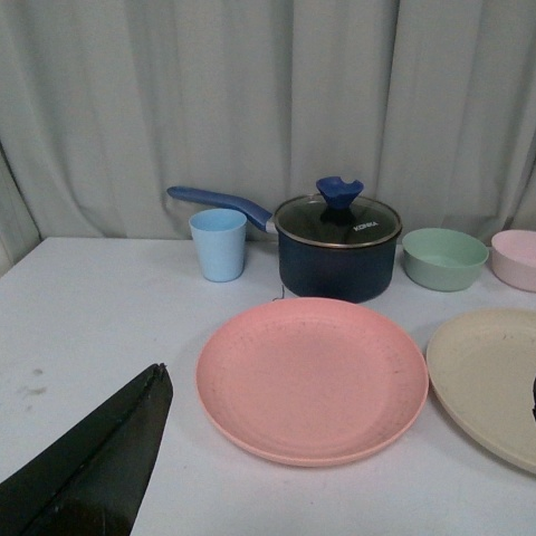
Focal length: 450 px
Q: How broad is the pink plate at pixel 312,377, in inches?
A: About 8.6 in across.
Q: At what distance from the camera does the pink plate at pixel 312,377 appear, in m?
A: About 0.460 m from the camera.
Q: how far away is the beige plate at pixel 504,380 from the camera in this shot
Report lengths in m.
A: The depth is 0.455 m.
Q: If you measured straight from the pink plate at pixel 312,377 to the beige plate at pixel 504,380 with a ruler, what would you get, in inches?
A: Straight line: 7.8 in.
